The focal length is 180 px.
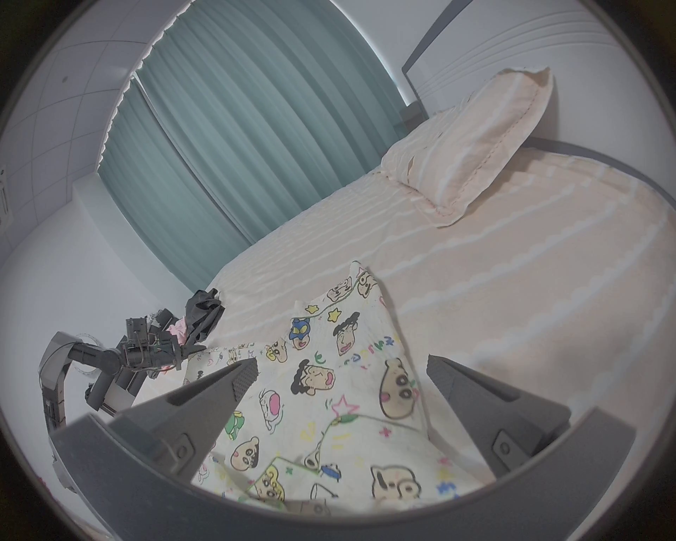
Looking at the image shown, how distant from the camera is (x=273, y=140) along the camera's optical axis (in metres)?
1.157

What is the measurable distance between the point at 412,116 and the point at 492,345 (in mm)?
1325

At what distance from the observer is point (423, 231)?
291 millimetres

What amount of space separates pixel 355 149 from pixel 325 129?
0.267 m

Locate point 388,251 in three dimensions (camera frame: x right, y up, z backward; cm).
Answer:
(8.7, 3.3, -30.4)

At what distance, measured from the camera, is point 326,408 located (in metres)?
0.160

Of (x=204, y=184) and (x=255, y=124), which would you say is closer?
(x=255, y=124)

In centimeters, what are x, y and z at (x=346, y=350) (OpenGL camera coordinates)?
(1.0, -8.7, -18.7)

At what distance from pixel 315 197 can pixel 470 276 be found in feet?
4.625

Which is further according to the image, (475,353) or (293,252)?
(293,252)

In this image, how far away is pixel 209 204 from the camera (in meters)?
1.466

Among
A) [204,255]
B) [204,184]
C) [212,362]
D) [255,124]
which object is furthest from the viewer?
[204,255]

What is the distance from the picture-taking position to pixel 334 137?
114.1cm

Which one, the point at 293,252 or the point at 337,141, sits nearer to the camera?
the point at 293,252

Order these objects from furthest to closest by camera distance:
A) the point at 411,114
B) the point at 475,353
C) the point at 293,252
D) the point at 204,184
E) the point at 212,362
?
the point at 204,184, the point at 411,114, the point at 293,252, the point at 212,362, the point at 475,353

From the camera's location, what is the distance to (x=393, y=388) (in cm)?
13.1

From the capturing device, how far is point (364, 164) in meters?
1.268

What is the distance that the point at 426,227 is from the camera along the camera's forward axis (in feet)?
0.972

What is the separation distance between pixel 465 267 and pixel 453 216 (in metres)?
0.122

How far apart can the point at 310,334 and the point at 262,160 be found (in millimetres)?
1488

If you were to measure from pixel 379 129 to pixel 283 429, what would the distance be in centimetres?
159.2

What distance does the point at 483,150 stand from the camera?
236 mm

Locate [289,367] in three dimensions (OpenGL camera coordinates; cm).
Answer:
(-6.8, -13.5, -23.2)
